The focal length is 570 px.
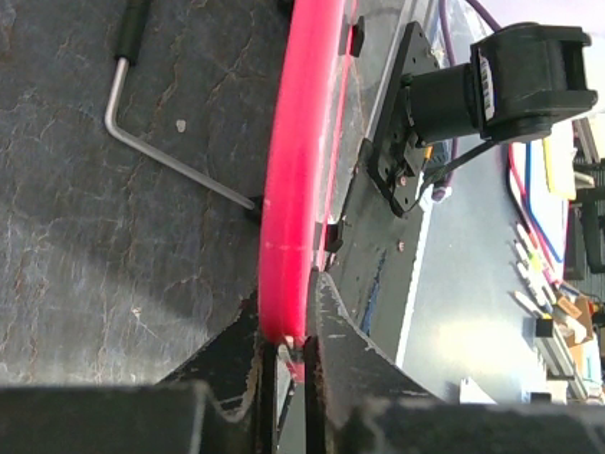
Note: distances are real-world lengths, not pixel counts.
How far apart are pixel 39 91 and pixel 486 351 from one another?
56.1 cm

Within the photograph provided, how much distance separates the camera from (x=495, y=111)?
0.439 m

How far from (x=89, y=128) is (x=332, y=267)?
0.665 feet

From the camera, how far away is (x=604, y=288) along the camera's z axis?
13.609ft

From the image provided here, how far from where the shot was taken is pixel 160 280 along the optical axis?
271 mm

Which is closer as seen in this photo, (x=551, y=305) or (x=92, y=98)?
(x=92, y=98)

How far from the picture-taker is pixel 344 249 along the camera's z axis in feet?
1.354

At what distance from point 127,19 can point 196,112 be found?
2.32 inches

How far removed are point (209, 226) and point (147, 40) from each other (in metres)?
0.099

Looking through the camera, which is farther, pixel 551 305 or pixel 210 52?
pixel 551 305

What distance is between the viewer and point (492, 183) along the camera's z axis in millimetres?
732

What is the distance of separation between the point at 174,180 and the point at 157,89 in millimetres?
46

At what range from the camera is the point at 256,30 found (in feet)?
1.155

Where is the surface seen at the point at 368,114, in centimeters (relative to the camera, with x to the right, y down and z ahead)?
(5.5, -9.4, 46.7)

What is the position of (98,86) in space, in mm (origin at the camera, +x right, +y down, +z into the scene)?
(-92, -63, 251)

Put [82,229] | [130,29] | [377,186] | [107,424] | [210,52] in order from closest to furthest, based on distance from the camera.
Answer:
[107,424]
[82,229]
[130,29]
[210,52]
[377,186]

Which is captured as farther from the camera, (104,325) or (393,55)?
(393,55)

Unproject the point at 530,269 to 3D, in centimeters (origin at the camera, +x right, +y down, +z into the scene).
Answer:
(32.8, 6.0, 81.0)

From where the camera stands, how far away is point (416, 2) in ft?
1.916

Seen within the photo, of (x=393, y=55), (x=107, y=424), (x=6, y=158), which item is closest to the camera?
(x=107, y=424)

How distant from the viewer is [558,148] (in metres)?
0.991

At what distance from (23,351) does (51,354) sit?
0.038 ft

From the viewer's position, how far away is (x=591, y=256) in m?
4.091
